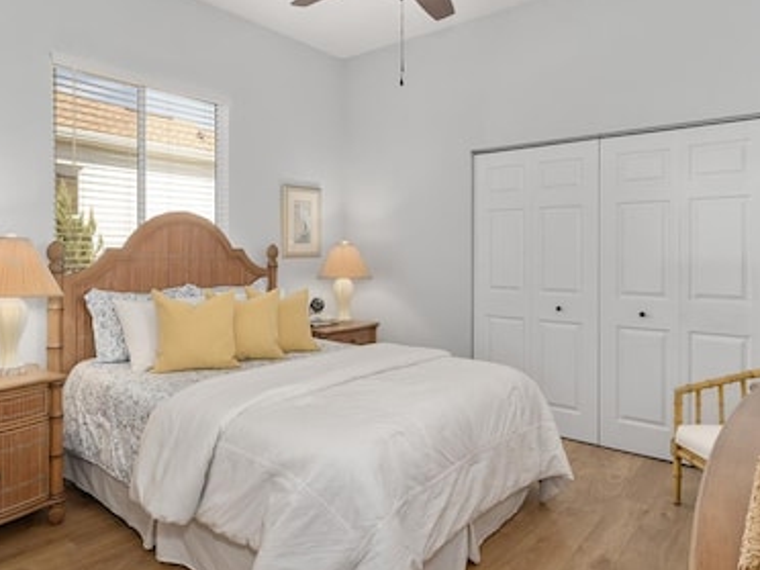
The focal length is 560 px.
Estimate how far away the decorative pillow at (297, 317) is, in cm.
351.0
